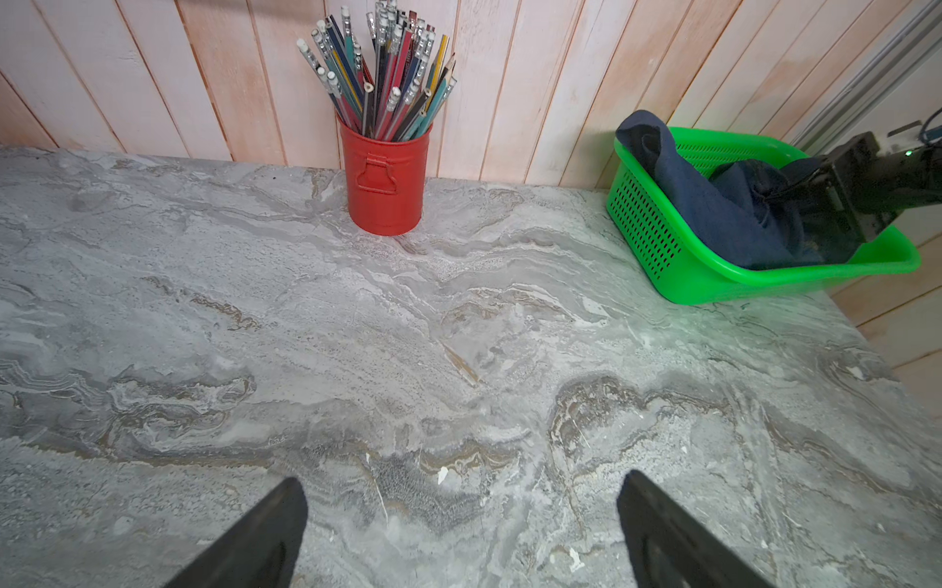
**In terms of horizontal position, does the bright green basket located at (694,278) sit left of the gripper?**
no

**To put the red pencil cup located at (384,166) where the bright green basket located at (694,278) is, should it go right or left in the photo?**
right

**Which direction on screen, down or up, brings the red pencil cup located at (384,166) to the bright green basket located at (694,278)?**
down

